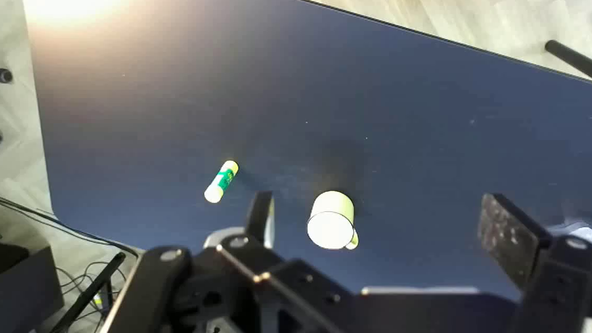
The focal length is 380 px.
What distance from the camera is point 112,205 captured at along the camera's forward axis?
37.75 inches

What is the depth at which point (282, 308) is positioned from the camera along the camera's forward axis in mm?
91

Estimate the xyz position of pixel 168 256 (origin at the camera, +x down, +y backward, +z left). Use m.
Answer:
(0.025, -0.107, 0.035)

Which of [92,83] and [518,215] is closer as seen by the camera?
[518,215]

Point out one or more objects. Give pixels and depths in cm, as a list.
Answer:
- cup (332,218): 74.6 cm

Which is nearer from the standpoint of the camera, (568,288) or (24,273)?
(568,288)

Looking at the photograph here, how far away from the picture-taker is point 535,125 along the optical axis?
679mm

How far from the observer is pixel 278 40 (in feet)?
2.256

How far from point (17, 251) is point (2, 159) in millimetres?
619

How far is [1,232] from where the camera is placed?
2.281m

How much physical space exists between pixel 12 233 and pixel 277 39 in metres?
2.331

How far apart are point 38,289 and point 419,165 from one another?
93.46 inches

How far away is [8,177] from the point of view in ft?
6.737

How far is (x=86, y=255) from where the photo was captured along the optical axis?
7.377ft

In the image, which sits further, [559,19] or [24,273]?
[24,273]

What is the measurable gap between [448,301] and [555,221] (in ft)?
2.722

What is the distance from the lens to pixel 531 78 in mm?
642

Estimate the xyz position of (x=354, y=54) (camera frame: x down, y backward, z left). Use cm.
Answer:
(-19.8, -67.5, -10.3)
